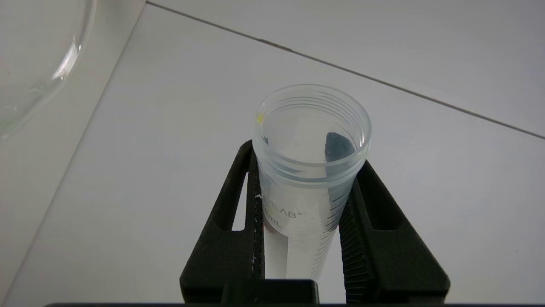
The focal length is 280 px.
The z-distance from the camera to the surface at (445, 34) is 45.0 centimetres.
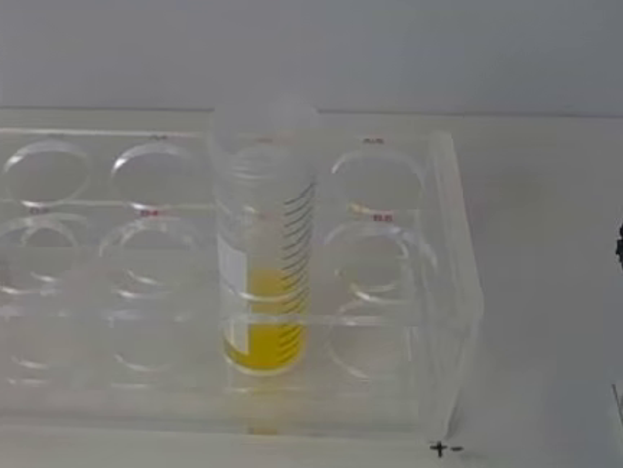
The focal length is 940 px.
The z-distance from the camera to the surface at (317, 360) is 32.5 centimetres.
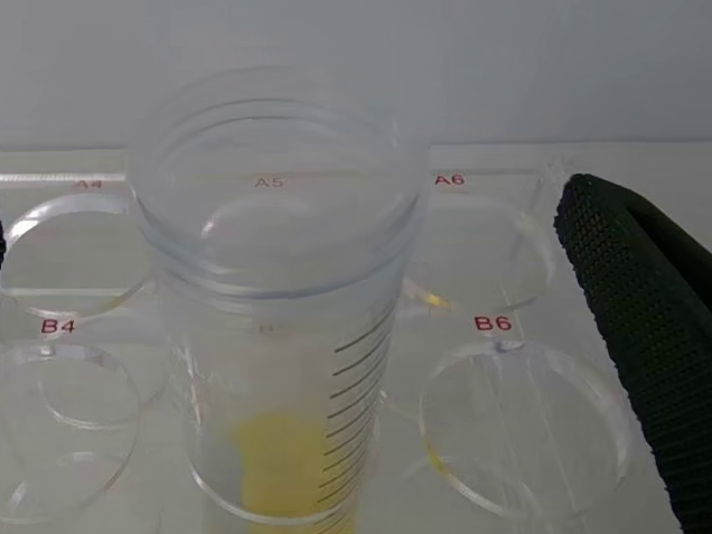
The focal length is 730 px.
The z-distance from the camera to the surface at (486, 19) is 24.2 centimetres.
